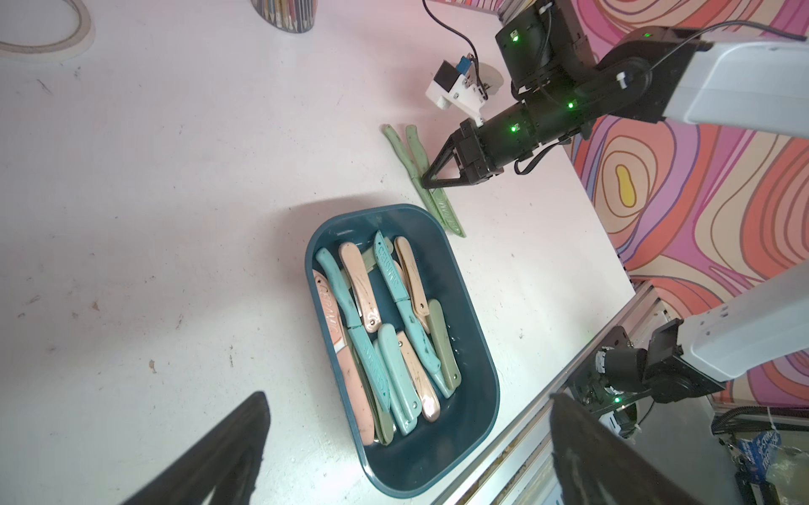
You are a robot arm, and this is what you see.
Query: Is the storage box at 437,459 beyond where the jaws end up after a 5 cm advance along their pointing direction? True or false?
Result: true
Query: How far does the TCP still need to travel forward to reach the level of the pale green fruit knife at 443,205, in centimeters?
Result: The pale green fruit knife at 443,205 is 33.9 cm ahead.
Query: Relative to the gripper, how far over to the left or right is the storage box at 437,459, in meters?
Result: Should be 0.029 m right.
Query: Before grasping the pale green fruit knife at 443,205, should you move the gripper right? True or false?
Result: true
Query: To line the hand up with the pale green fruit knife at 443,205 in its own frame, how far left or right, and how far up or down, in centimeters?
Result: In gripper coordinates, pointing the fingers straight at the pale green fruit knife at 443,205 calls for a shift of 5.5 cm right and 4.8 cm down.
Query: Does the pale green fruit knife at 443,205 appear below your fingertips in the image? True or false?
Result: False.
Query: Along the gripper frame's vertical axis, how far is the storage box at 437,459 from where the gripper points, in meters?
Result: In the gripper's own frame, the vertical correction needed to align with the storage box at 437,459 is 0.196 m down.
